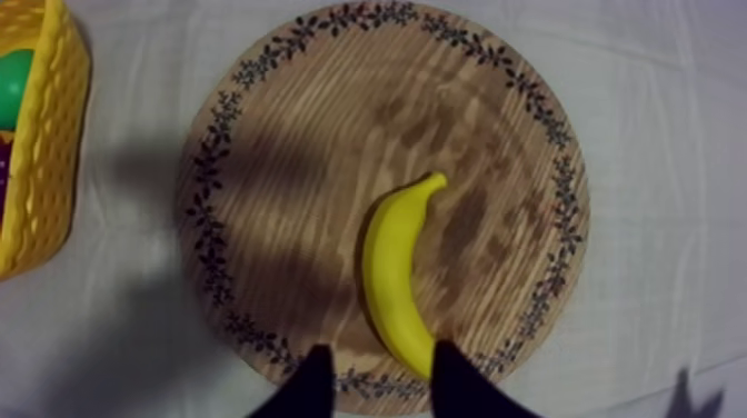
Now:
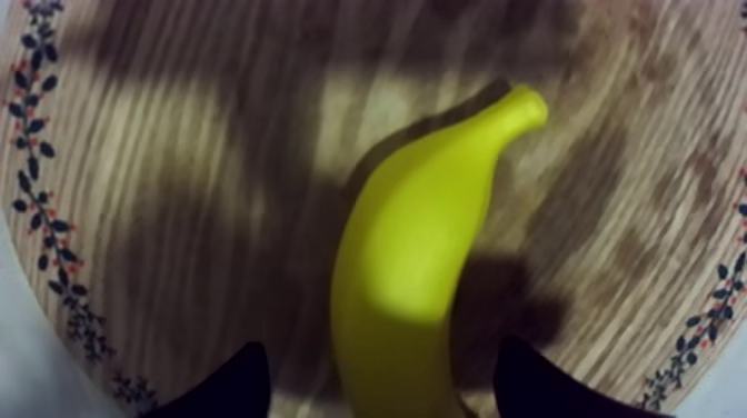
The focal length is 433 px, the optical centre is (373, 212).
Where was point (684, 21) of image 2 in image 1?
[514, 141]
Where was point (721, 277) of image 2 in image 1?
[551, 260]
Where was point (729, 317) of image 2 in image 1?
[563, 283]
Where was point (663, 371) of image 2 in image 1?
[529, 313]
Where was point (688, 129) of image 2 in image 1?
[519, 190]
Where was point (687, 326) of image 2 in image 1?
[536, 286]
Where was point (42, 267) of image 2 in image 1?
[198, 247]
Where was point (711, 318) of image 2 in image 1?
[551, 283]
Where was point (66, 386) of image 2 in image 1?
[173, 337]
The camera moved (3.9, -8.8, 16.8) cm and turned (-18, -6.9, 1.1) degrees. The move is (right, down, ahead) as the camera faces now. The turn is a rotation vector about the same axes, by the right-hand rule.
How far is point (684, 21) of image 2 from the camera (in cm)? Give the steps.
In image 1: (514, 141)
Lens distortion: too large to triangulate
Estimated depth ~ 10.5 cm
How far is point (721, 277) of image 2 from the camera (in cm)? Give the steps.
In image 1: (551, 260)
Lens distortion: too large to triangulate
Estimated depth ~ 13.0 cm
